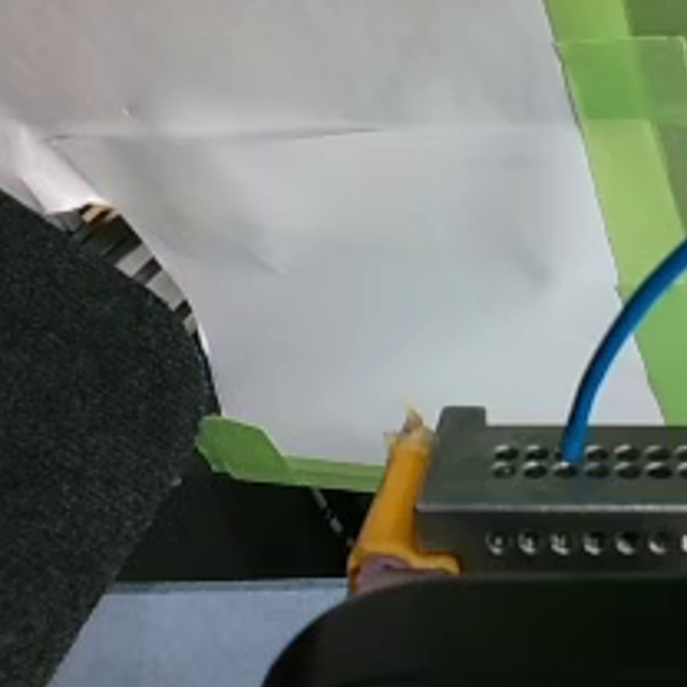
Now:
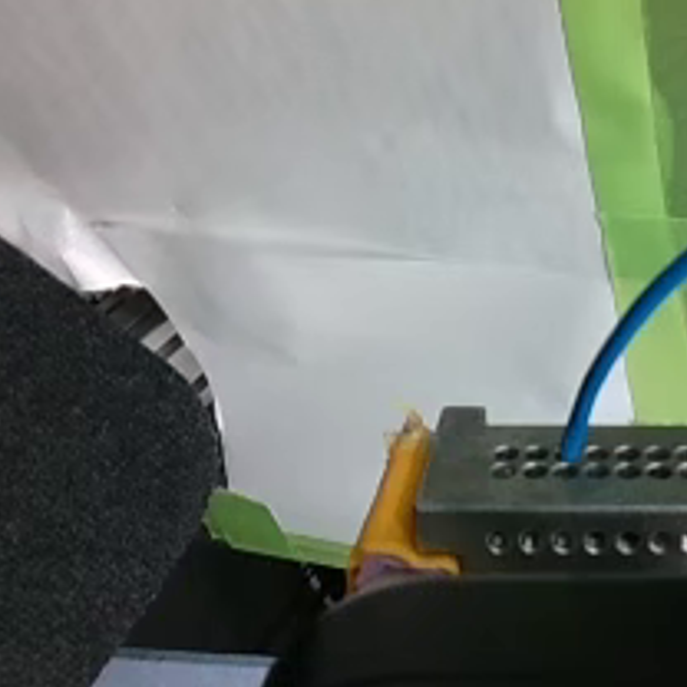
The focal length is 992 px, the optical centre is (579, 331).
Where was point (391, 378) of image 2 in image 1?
[367, 272]
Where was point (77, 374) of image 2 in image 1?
[49, 301]
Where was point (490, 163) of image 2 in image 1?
[436, 1]
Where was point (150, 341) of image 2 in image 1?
[125, 266]
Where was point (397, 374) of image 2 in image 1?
[373, 267]
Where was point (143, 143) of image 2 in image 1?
[82, 36]
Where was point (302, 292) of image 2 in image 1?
[265, 186]
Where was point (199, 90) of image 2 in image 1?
out of view
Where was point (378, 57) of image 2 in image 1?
out of view
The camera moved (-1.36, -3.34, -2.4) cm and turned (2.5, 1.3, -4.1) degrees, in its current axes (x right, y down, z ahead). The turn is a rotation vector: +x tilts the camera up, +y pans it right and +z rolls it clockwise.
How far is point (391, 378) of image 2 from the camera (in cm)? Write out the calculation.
Match in image 1: (367, 272)
Lens distortion: small
Without the rotation = (367, 272) rotated by (-2.5, -1.3, 4.1) degrees = (347, 299)
Parallax in y = 299 - 378 = -79 px
Pixels from centre = 299 - 331 = -32 px
Depth = (focal length * move down - pixels from centre * move ahead) / parallax = (992 * (-3.34) - (-32) * (-2.4)) / (-79) = (-3313.28 - 76.8) / (-79) = -3390.08 / (-79) = 42.9 cm
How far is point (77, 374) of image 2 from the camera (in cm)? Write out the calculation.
Match in image 1: (49, 301)
Lens distortion: small
Without the rotation = (49, 301) rotated by (-2.5, -1.3, 4.1) degrees = (22, 305)
Parallax in y = 305 - 374 = -69 px
Pixels from centre = 305 - 331 = -26 px
Depth = (focal length * move down - pixels from centre * move ahead) / parallax = (992 * (-3.34) - (-26) * (-2.4)) / (-69) = (-3313.28 - 62.4) / (-69) = -3375.68 / (-69) = 48.9 cm
